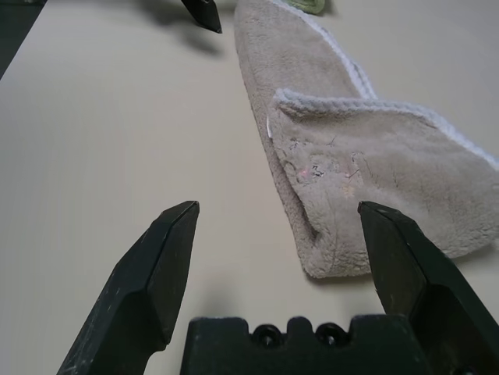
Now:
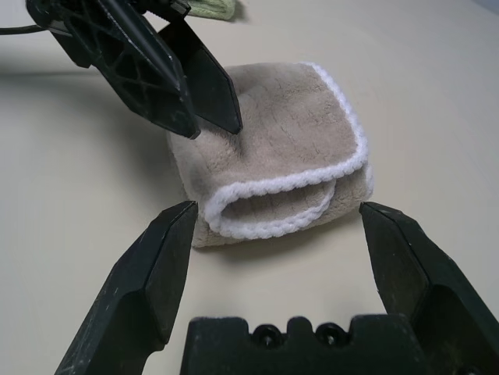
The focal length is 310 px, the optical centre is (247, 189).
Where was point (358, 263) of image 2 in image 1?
hidden
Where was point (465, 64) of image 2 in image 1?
out of view
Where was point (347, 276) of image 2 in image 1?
hidden
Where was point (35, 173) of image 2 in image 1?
[130, 166]
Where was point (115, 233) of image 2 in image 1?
[205, 232]
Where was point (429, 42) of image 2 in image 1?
out of view
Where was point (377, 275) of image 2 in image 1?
on the gripper
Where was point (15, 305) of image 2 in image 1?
hidden
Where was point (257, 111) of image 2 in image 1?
moved
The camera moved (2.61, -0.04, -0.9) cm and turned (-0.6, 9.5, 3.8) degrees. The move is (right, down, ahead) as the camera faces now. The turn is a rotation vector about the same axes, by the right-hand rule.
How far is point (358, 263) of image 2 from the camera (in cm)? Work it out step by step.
Same point in image 1: hidden, so can't triangulate
Estimated depth ≈ 20.8 cm
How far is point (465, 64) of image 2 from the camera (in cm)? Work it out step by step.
Same point in image 1: out of view, so can't triangulate
Estimated depth ≈ 54.2 cm
